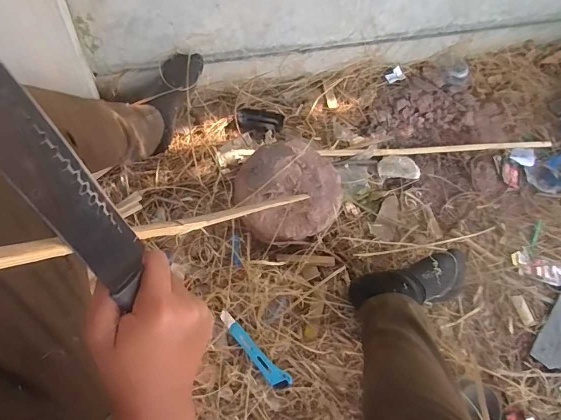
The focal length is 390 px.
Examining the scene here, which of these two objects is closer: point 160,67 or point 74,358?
point 74,358

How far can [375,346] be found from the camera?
0.625 m

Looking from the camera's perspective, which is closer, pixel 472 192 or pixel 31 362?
pixel 31 362

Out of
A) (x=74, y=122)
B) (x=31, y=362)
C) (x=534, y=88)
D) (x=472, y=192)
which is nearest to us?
(x=31, y=362)

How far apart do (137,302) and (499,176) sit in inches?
37.45

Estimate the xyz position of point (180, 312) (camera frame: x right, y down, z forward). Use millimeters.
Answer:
(-73, 74, 280)

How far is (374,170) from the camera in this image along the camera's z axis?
0.932 metres

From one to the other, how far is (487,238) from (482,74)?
0.498 metres

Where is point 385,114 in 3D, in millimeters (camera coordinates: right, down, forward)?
(268, -245, 1028)

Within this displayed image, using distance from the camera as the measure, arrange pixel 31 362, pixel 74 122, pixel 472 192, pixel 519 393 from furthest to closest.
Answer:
pixel 472 192
pixel 519 393
pixel 74 122
pixel 31 362

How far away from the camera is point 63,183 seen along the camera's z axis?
211 millimetres

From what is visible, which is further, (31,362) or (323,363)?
(323,363)

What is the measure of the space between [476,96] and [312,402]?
890 millimetres

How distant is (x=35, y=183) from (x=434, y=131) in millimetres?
1012

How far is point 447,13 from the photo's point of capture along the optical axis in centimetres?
98.1

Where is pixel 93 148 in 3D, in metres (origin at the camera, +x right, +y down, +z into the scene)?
(-0.319, -0.105, 0.648)

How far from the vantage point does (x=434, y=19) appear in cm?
98.4

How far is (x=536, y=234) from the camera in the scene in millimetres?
924

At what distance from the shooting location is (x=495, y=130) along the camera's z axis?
1.043 metres

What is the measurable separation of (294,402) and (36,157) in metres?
0.638

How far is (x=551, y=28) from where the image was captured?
1135 mm

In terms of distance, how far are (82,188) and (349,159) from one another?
0.779m

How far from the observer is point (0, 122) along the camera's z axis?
17.3 centimetres
